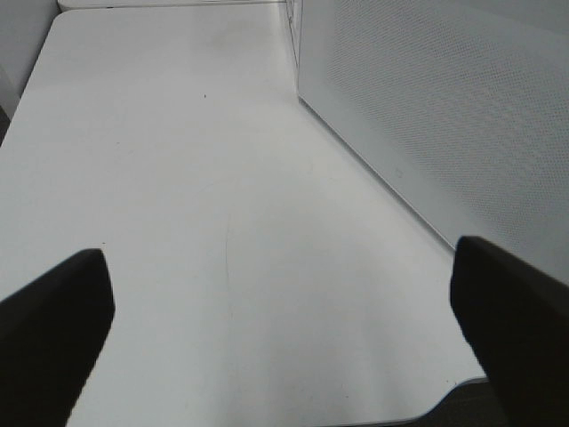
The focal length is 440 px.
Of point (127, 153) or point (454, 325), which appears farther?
point (127, 153)

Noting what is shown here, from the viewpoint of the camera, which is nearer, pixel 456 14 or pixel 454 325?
pixel 456 14

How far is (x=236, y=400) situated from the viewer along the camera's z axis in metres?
0.32

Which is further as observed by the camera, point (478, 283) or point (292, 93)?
point (292, 93)

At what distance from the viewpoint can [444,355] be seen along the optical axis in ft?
1.12

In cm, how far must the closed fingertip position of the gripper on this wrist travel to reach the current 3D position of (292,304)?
25.5

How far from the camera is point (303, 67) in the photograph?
0.51 m

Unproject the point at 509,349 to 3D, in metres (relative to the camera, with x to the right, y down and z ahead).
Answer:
(0.050, 0.034, 0.098)

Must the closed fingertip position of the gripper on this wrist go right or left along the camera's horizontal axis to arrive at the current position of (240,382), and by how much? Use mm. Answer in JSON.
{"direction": "left", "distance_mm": 31}

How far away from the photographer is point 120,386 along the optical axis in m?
0.33

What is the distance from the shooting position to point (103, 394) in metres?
0.32

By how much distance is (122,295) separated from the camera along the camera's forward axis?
0.37m

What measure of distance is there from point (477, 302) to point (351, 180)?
13.92 inches

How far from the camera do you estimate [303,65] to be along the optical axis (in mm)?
507

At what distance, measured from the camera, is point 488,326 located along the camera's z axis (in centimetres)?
10.6

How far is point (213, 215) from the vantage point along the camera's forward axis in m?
0.43

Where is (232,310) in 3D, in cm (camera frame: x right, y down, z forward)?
(-4.2, 9.7, 36.4)

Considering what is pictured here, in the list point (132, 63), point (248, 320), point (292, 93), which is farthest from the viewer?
point (132, 63)

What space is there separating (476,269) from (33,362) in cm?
10.1

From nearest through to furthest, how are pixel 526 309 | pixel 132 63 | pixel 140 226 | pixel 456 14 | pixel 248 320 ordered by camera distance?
1. pixel 526 309
2. pixel 456 14
3. pixel 248 320
4. pixel 140 226
5. pixel 132 63

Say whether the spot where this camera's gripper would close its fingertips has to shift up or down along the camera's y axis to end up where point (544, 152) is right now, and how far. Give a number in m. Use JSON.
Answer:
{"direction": "up", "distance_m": 0.058}

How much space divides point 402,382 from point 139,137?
0.37 m

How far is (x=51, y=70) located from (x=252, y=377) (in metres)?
0.49

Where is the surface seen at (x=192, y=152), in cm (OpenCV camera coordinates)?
(-10.0, -4.6, 48.7)

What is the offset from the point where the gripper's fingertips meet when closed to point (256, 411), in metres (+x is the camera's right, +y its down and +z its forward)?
(-0.019, 0.123, 0.193)

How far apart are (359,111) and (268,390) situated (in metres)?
0.27
